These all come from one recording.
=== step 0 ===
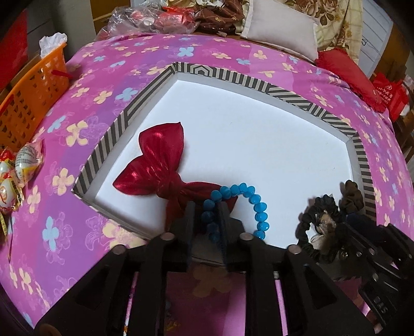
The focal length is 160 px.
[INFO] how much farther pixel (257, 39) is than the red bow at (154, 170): 38 cm
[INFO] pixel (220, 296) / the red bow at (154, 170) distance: 13 cm
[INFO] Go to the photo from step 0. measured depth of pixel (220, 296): 11 cm
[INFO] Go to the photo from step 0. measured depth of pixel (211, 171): 16 cm
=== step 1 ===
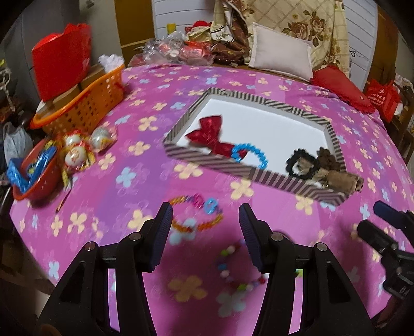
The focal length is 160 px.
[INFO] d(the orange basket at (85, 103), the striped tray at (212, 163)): 34 cm
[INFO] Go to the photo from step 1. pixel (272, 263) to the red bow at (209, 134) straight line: 24 cm
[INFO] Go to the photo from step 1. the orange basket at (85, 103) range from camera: 29 cm
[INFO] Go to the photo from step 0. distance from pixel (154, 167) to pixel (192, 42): 43 cm
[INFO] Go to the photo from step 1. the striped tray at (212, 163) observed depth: 24 cm
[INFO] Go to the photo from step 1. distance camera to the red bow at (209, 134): 28 cm
